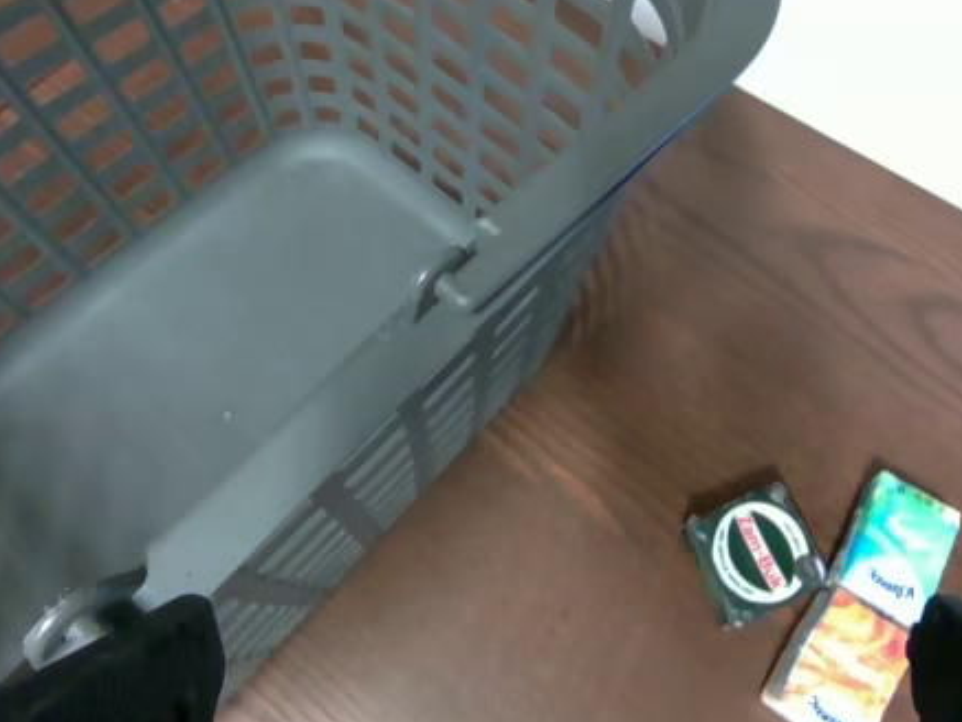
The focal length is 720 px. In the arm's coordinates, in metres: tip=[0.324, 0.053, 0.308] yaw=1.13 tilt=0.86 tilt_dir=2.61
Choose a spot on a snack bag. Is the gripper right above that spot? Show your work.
Snack bag: at (842, 668)
Going straight down, the gripper lands at: (490, 677)
Error right in the picture ≈ 0.183 m
Error up in the picture ≈ 0.006 m
Picture right, in the arm's axes = (cos(yaw), sin(yaw)) = (cos(1.13), sin(1.13)) = (0.427, 0.904)
Picture up, in the arm's axes = (-sin(yaw), cos(yaw)) = (-0.904, 0.427)
Move = error right × picture right + error up × picture up = 0.183 × (0.427, 0.904) + 0.006 × (-0.904, 0.427) = (0.073, 0.168) m
Goal = tip + move = (0.324, 0.053) + (0.073, 0.168) = (0.397, 0.221) m
Distance to move = √(0.073² + 0.168²) = 0.183 m
Lined up (within 0.02 m)? 0.183 ≥ 0.02, so no
